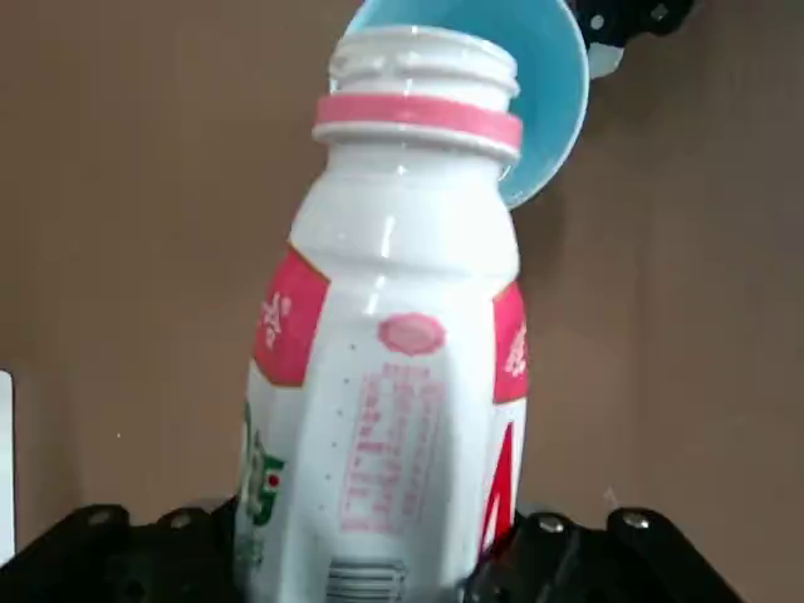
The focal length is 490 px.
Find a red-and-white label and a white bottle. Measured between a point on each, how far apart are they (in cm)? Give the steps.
Red-and-white label: at (297, 289), depth ≈ 8.7 cm
White bottle: at (390, 376), depth ≈ 8.3 cm
Gap across the image ≈ 2.2 cm
Depth gap = 8.7 − 8.3 = 0.4 cm
Straight-line distance = √(gap across the image² + depth gap²) = √(2.2² + 0.4²) = 2.2 cm
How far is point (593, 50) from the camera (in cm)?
18.3
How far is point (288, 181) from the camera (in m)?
0.238
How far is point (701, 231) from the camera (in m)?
0.216
